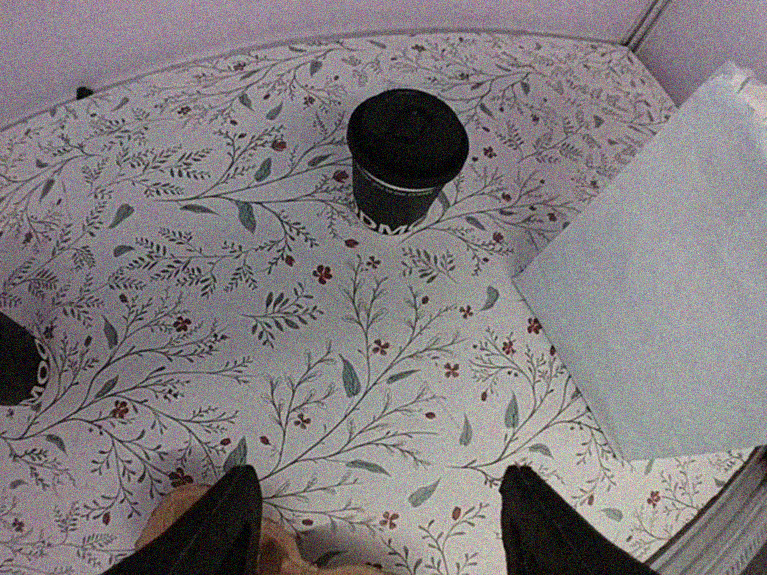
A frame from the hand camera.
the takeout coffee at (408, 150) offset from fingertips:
17 mm right, 54 mm up, 211 mm forward
